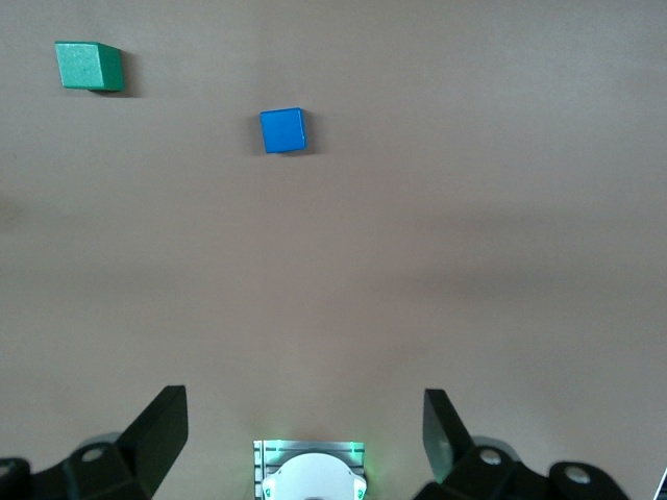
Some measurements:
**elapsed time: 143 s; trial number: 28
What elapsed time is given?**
143 s

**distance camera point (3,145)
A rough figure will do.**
I'd say 21 in.

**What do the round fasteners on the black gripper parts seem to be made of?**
They seem to be made of metal.

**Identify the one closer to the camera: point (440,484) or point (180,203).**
Point (440,484) is closer to the camera.

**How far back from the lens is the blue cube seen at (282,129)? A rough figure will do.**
Approximately 19 in.

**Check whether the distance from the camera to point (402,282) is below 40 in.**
Yes

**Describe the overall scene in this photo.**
Two small blocks, one green and one blue, rest on a plain greyish-beige surface. Black gripper fingers reach in from the bottom left and bottom right corners. Between them, at the bottom edge, is a white rounded part with a greenish glow around it.

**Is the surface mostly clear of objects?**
Yes, mostly clear.

